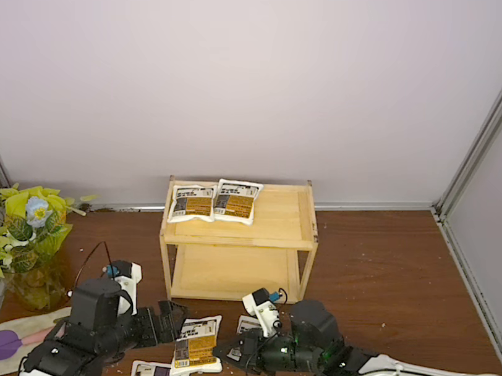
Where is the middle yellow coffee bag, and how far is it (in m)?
(235, 200), 0.930 m
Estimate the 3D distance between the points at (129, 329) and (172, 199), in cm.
34.3
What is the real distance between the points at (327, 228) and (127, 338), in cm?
71.4
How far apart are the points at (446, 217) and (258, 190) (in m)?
0.65
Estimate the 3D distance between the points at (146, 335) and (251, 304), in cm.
19.9
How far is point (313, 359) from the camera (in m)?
0.70
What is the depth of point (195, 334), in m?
0.85
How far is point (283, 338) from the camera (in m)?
0.75
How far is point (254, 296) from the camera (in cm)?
80.8
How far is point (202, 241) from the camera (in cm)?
89.6
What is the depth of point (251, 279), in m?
1.06
